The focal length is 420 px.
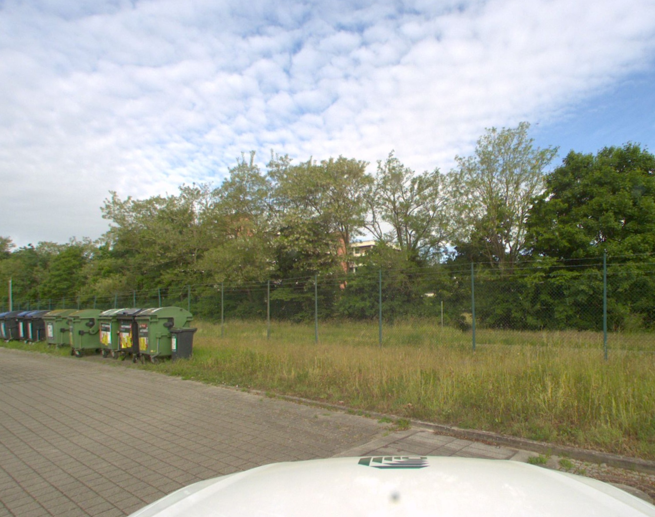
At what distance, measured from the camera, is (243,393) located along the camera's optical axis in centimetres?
730

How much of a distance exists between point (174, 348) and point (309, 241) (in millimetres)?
20129

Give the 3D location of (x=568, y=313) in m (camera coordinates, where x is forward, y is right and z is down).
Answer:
(18.12, 11.28, 2.49)

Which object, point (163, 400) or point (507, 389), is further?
point (163, 400)

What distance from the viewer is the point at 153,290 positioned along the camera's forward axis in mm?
49740

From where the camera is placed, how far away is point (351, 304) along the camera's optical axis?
2792 cm

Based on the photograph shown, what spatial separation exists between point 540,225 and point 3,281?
89.7m

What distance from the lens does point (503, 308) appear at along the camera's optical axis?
21581 millimetres

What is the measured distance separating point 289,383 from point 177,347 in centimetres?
437

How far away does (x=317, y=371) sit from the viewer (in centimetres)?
752

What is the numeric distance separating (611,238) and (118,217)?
49.9 m

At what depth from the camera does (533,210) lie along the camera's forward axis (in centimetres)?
2083

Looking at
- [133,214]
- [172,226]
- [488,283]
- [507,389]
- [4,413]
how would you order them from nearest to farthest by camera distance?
[507,389] < [4,413] < [488,283] < [172,226] < [133,214]

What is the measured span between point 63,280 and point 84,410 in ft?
228

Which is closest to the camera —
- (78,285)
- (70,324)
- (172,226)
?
(70,324)

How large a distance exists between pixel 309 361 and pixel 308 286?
77.8 ft

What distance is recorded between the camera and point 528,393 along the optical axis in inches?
198

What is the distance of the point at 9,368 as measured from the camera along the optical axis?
11355 millimetres

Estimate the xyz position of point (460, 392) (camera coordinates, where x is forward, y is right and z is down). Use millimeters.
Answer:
(5411, 1821, 1800)

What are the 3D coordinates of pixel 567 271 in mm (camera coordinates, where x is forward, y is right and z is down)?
(18614, 11420, 607)

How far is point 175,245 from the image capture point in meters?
44.2

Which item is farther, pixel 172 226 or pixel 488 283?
pixel 172 226

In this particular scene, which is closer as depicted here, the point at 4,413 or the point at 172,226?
the point at 4,413
